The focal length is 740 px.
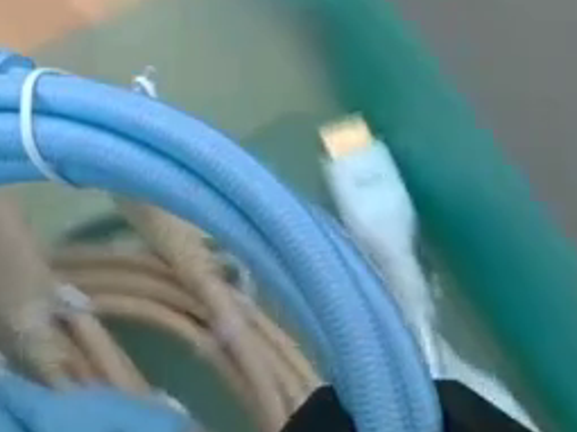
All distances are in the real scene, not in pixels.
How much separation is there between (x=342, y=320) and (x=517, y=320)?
117 millimetres

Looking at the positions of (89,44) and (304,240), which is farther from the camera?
(89,44)

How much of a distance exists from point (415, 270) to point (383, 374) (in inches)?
4.42

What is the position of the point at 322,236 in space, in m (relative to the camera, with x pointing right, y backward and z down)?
(0.004, -0.088, 0.003)

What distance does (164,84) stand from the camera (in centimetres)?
25.2

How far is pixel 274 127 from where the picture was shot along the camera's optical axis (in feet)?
0.80

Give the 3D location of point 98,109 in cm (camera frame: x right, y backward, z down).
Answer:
(-2.5, -9.8, -1.4)

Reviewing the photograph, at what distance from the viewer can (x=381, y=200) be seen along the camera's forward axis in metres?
0.20

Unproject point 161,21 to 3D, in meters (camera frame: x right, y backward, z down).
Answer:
(-0.044, -0.263, -0.067)

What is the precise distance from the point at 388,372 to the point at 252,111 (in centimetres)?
17.1

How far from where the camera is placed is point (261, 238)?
91mm

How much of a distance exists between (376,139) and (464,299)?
5.4 centimetres

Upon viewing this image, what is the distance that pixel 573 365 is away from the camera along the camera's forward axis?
0.565 feet

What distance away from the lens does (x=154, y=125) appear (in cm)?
9.6

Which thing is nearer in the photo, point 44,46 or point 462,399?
point 462,399

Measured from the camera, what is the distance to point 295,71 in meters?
0.25

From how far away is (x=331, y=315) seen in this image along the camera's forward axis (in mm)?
85

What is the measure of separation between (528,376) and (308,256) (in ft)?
0.41

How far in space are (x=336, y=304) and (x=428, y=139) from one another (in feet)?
0.42

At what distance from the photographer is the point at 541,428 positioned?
0.617 feet
